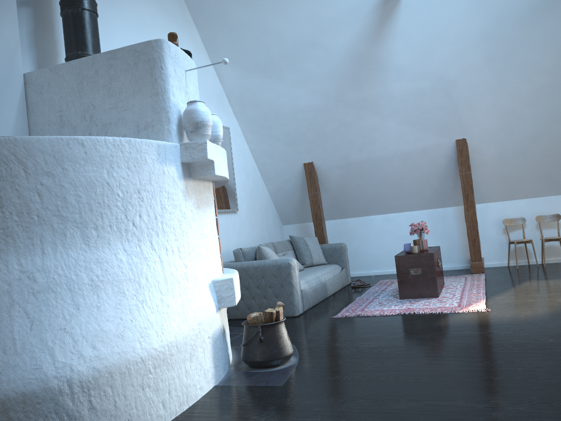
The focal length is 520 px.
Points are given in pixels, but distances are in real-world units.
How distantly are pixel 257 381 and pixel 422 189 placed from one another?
517 centimetres

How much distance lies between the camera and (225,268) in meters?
4.51

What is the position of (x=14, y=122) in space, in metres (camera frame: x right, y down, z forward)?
(-1.90, -0.63, 3.73)

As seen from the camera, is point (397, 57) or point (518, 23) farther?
point (397, 57)

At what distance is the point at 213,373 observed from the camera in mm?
3369

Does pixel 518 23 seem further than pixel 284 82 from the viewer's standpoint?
No

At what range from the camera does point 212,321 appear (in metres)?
3.47

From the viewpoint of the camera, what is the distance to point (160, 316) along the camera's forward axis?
2.92 m

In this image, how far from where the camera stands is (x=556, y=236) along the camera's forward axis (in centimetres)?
739

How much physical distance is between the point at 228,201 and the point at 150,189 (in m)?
3.88

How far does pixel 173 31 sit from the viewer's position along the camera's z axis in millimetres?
6268

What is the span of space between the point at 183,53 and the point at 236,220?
3763mm

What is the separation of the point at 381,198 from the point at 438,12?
116 inches

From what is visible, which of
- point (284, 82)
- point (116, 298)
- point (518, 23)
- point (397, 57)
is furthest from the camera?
point (284, 82)

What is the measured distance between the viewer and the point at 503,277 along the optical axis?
21.5 ft

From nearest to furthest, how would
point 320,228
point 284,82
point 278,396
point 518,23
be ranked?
1. point 278,396
2. point 518,23
3. point 284,82
4. point 320,228

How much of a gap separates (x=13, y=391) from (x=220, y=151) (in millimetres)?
2054

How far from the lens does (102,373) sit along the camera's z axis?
2.47m

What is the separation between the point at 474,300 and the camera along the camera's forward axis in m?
5.22

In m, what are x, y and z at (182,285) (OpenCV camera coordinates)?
(-0.60, 0.46, 3.21)

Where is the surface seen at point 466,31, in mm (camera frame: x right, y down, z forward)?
(2202, -2115, 6121)

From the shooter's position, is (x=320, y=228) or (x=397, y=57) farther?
(x=320, y=228)

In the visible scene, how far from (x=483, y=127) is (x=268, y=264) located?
3.57 meters
